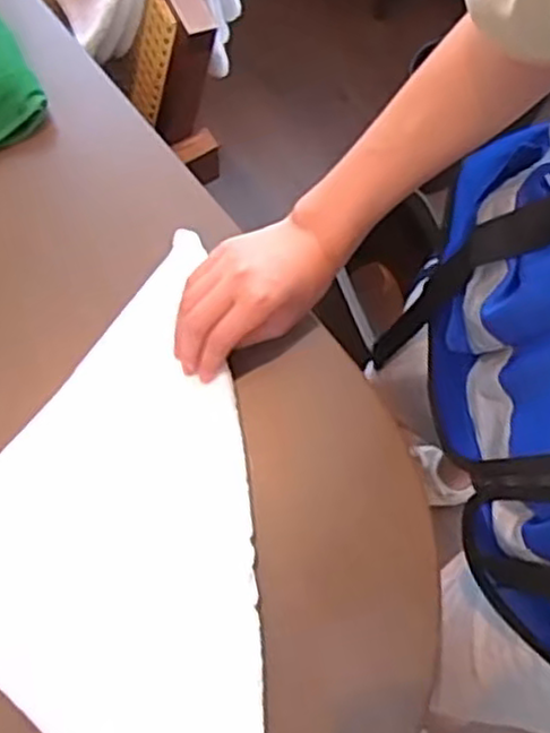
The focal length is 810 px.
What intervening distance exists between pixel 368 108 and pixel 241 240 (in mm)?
1245

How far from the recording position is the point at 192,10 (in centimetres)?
65.0

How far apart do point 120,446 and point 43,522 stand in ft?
0.226

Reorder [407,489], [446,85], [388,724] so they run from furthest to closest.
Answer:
[407,489]
[388,724]
[446,85]

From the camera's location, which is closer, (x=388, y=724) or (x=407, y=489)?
(x=388, y=724)

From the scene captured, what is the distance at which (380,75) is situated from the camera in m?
1.665

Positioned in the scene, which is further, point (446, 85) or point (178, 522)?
point (178, 522)

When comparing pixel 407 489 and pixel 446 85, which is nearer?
pixel 446 85

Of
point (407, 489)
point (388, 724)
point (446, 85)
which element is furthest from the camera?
point (407, 489)

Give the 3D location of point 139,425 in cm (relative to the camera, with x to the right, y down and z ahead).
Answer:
(-9.4, 3.9, 56.4)

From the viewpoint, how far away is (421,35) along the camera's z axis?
5.350ft

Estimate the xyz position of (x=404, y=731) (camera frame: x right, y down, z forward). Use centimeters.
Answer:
(7.8, 21.9, 51.8)

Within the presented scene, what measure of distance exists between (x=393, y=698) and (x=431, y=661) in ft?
0.110

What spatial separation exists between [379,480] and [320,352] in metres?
0.098

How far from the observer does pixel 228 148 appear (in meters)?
1.651

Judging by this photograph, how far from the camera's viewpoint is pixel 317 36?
5.368ft

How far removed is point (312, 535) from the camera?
0.569 metres

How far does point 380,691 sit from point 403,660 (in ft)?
0.078

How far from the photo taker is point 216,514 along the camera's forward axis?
544mm

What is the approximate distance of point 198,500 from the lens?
1.805 ft

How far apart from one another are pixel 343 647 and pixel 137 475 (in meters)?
0.173

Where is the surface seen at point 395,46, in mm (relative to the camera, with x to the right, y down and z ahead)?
(254, -677, 1649)

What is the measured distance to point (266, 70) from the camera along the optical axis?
1.647 meters
